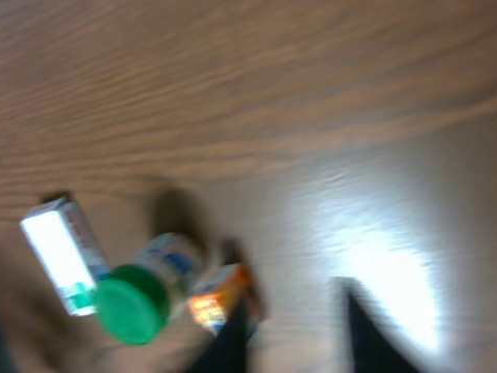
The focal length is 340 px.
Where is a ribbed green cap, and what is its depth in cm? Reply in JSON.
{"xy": [132, 299], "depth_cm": 26.4}
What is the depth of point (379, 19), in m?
0.22
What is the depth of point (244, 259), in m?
0.32
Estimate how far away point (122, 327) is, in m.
0.28
